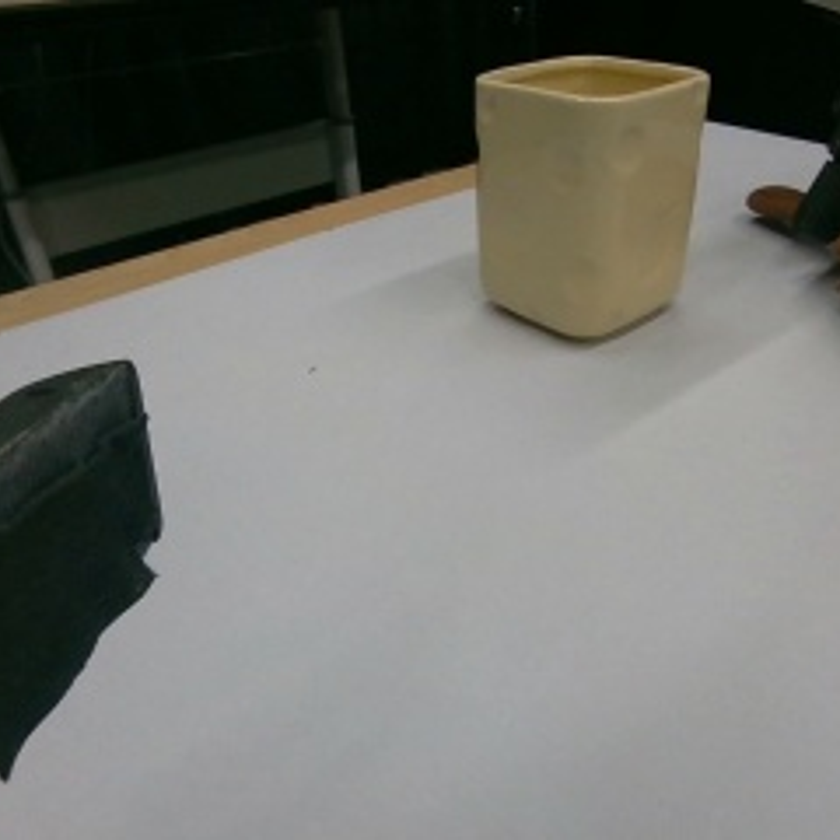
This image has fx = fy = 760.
If a pan meant to centre the cream square cup went the wrong way, which edge of the view would the cream square cup drift toward, left or right?
=> Right.
If the image centre were the origin and the x-axis pointed right, would the cream square cup's x value be positive or negative?
=> Positive.
